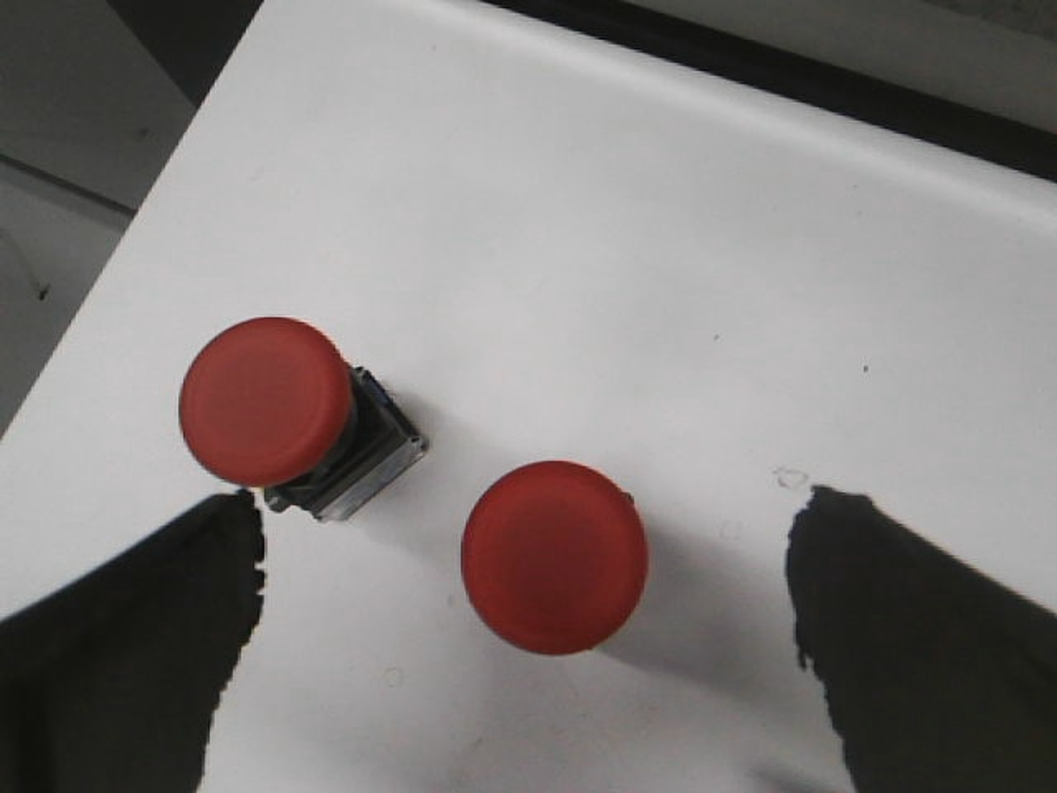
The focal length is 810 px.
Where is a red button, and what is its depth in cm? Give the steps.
Pixel: (555, 537)
Edges: (554, 461), (554, 653)
Size in pixels = 653 - 461 = 192 px
Real size ≈ 3.8 cm
Depth = focal length * real size / size in pixels = 810 * 3.8 / 192 = 16.0 cm
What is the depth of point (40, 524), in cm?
25.4
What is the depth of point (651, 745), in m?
0.222
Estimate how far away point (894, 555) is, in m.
0.088
